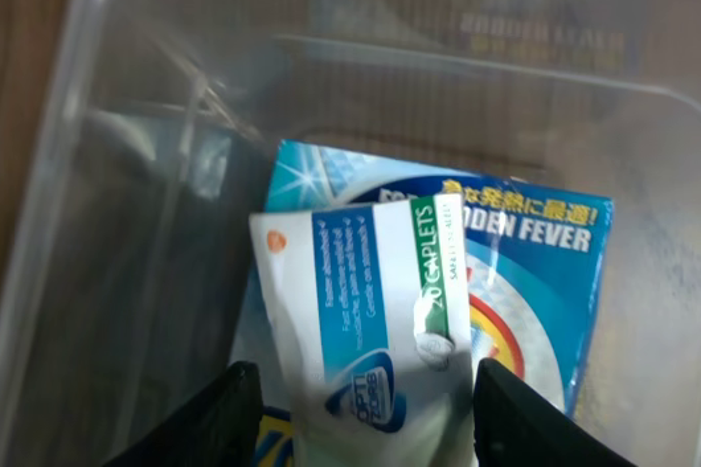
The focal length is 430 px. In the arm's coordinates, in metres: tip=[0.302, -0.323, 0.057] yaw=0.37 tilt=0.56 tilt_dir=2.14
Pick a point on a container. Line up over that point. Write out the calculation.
Container: pixel (562, 89)
Where the gripper would land: (350, 382)
Offset right in the picture ≈ 0.069 m
Offset up in the picture ≈ 0.093 m
Picture right, in the arm's axes = (cos(yaw), sin(yaw)) = (cos(0.37), sin(0.37)) = (0.932, 0.362)
Picture up, in the arm's axes = (-sin(yaw), cos(yaw)) = (-0.362, 0.932)
Move = offset right × picture right + offset up × picture up = 0.069 × (0.932, 0.362) + 0.093 × (-0.362, 0.932) = (0.031, 0.112) m
Goal = tip + move = (0.302, -0.323) + (0.031, 0.112) = (0.333, -0.211) m
Distance to move = √(0.031² + 0.112²) = 0.116 m
Lined up before the move (within 0.02 m)? 0.116 ≥ 0.02, so no
